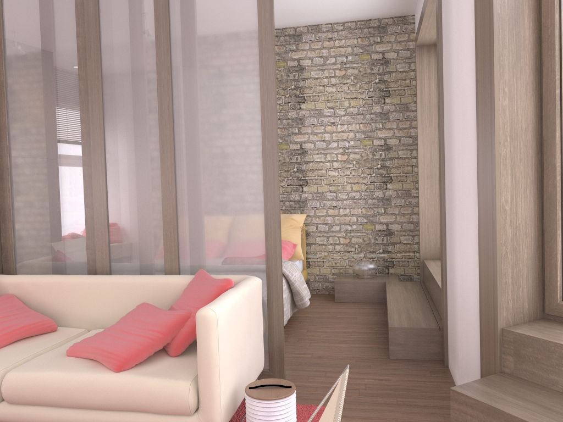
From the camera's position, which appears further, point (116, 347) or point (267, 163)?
point (267, 163)

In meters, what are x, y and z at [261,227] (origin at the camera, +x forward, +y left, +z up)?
(3.14, 0.13, -0.11)

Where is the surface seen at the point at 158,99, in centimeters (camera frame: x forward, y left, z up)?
(323, 82, 74)

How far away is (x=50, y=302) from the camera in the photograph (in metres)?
3.17

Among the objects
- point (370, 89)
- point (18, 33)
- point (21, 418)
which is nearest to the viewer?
point (21, 418)

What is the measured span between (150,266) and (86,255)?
524 mm

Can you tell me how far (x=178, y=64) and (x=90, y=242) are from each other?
55.0 inches

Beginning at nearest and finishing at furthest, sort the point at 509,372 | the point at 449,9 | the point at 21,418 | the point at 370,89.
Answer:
the point at 21,418
the point at 509,372
the point at 449,9
the point at 370,89

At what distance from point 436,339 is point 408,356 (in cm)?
24

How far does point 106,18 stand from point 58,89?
62 centimetres

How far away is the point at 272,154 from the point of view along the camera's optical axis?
10.1 ft

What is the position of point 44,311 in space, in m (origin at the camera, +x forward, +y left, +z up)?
(3.19, 1.55, -0.66)

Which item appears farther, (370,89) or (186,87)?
(370,89)

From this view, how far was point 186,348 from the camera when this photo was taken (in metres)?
2.60

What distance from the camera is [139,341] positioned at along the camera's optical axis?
2379mm

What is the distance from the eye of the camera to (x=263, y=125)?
3.09 meters

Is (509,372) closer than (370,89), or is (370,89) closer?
(509,372)

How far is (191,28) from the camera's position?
3174 millimetres

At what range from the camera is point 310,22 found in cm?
573

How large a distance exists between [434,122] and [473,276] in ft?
9.11

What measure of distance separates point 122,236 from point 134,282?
47cm

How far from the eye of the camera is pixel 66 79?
3470 millimetres

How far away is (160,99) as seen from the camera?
3223 millimetres
